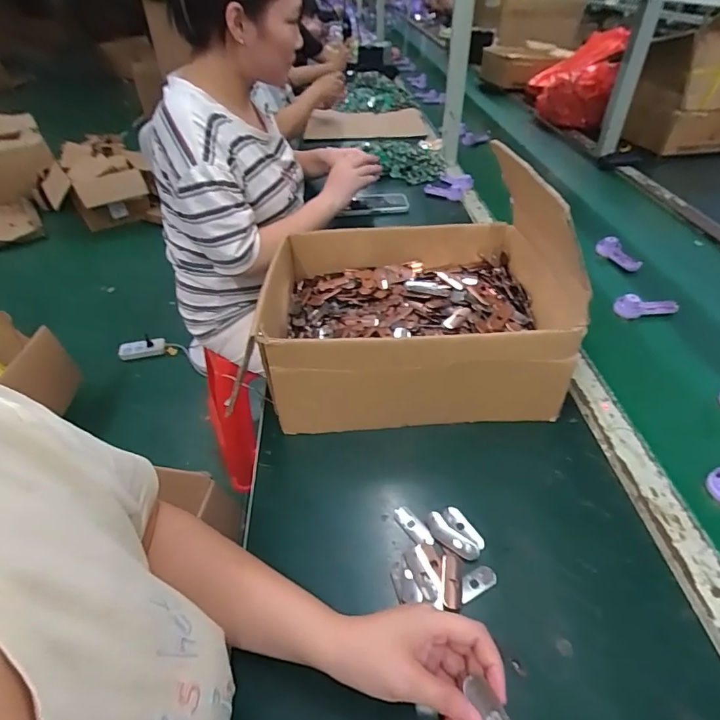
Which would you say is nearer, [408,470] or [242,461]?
[408,470]

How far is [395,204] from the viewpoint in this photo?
1.007m

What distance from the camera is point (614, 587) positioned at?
416 mm

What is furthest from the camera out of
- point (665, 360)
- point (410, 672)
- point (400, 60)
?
point (400, 60)

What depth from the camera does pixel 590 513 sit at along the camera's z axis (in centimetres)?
47.3

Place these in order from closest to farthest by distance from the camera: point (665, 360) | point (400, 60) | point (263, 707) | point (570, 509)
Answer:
point (263, 707), point (570, 509), point (665, 360), point (400, 60)

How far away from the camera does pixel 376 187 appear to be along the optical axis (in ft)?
3.444

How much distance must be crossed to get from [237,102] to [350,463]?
72.6cm

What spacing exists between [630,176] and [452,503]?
103.4cm

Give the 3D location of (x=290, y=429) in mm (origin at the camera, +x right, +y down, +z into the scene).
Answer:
(-84, 83, 552)

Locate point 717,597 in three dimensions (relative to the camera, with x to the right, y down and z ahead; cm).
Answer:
(31.1, 20.6, 40.0)

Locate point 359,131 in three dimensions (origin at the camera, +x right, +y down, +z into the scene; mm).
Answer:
(-1, -707, 1425)

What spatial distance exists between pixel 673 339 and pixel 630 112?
83.7 centimetres

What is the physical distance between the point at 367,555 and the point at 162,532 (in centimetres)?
18.9

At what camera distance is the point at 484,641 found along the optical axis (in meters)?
0.327

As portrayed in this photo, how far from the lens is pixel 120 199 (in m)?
2.134

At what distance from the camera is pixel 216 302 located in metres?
0.980

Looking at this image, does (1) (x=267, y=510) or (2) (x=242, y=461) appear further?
(2) (x=242, y=461)

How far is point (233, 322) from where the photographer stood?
0.981 meters

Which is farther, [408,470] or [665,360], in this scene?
[665,360]

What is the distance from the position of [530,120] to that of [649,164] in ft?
1.740

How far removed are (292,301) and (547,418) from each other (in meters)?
0.388

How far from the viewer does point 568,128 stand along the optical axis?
1403mm
